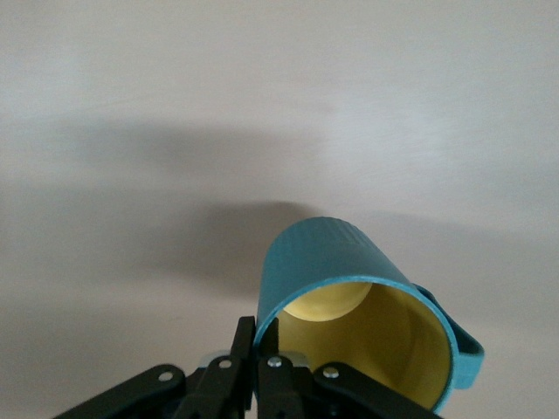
the table at pixel [131, 105] further from lens than point [314, 392]
A: Yes
B: No
A
point [467, 198] further from lens than the cup at pixel [367, 319]
A: No
B: Yes
B
point [40, 211] further from lens than point [485, 30]
A: No
B: Yes
B
For this image, determine the depth of point [23, 84].
A: 27.5 cm
B: 14.5 cm
A
What distance separates the table at pixel [131, 105] from the cup at pixel [367, 319]?
A: 42.3 cm
B: 14.1 cm
C: 24.5 cm
C
Point [66, 163] is how far from the camera?
A: 28.8 cm
B: 13.5 cm
A
Could you estimate how far point [177, 193] is from the camera?
A: 14.7 cm
B: 28.9 cm
B
